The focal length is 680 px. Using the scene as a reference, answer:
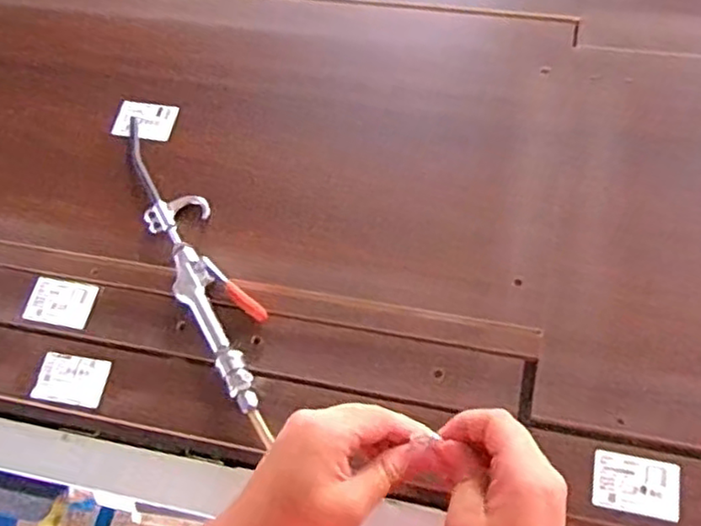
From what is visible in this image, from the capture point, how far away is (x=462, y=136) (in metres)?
0.68

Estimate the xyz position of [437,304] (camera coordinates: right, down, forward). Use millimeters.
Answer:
(76, 36, 588)

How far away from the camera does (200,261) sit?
1.961 feet

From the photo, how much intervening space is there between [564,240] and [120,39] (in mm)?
534

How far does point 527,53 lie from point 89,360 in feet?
1.65

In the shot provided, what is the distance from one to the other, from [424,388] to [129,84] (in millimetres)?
461

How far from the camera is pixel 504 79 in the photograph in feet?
2.21

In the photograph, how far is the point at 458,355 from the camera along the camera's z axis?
56.0cm

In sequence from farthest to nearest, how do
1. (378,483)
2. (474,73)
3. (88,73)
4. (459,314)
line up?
(88,73), (474,73), (459,314), (378,483)

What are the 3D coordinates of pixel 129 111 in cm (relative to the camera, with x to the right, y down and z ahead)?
(-22.4, -15.3, 68.6)

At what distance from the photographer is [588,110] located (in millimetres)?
616

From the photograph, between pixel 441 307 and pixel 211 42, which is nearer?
pixel 441 307

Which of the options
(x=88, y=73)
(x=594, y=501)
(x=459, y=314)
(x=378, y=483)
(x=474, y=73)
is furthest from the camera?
(x=88, y=73)

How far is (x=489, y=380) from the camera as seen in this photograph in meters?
0.55

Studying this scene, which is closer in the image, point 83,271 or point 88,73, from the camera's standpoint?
point 83,271

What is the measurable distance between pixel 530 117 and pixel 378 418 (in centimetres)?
33.4

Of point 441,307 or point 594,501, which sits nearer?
point 594,501

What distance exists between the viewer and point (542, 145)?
23.85 inches

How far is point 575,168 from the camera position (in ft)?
1.97

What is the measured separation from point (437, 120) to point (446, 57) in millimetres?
63

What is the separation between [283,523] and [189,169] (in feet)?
1.25

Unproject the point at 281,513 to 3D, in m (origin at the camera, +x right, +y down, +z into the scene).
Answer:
(-0.039, 0.144, 0.389)

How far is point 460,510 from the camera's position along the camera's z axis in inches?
15.45
